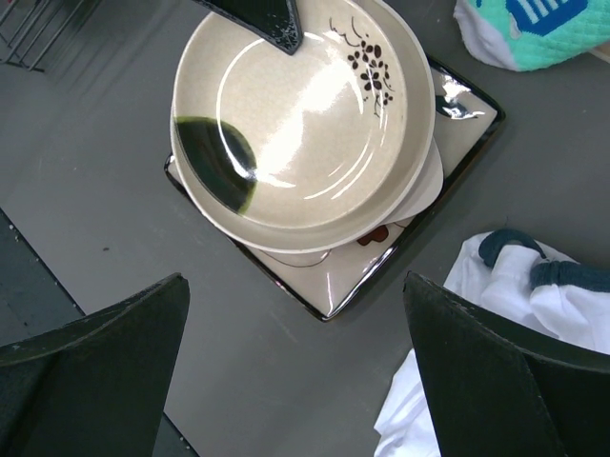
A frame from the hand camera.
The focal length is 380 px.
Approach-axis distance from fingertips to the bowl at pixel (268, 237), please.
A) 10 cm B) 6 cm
A
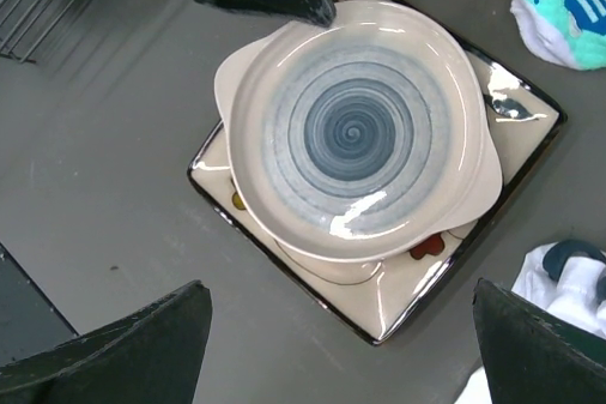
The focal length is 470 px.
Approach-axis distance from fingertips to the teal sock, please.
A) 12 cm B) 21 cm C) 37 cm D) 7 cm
B
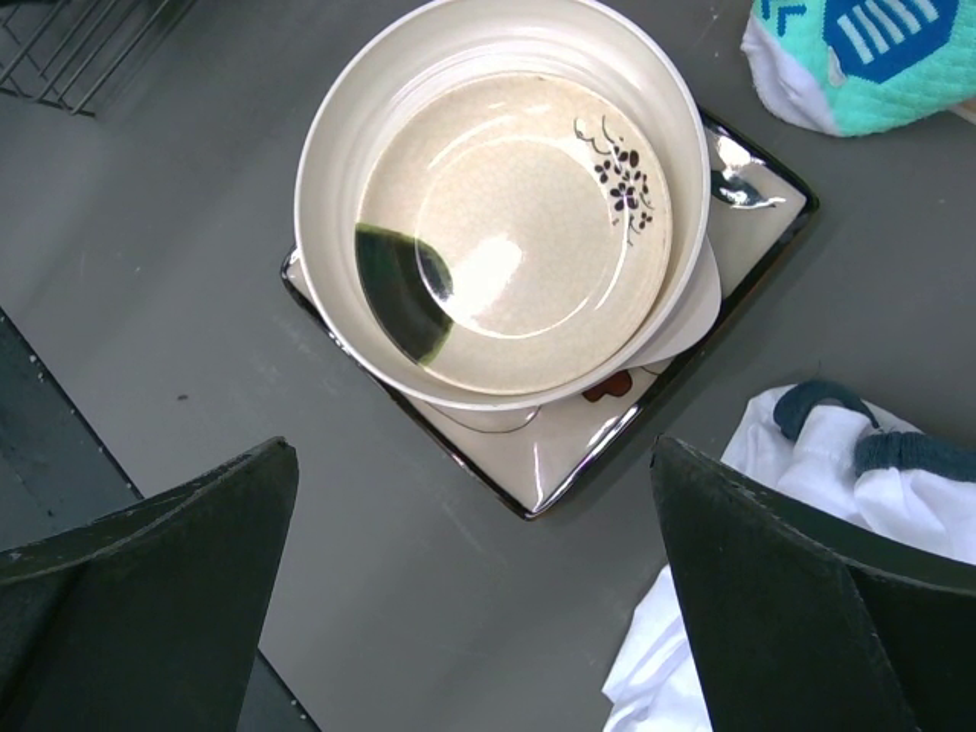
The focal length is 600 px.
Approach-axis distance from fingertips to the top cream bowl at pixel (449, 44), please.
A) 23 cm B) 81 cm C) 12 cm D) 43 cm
A
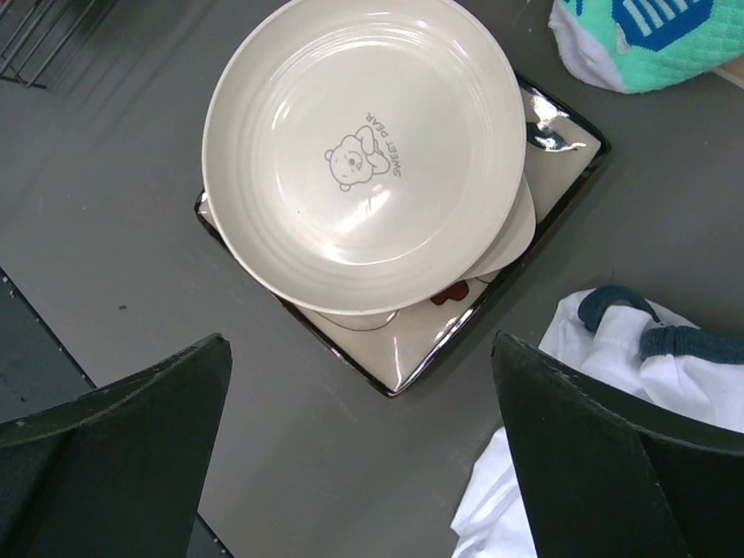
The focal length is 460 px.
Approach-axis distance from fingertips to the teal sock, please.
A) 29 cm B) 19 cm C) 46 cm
B
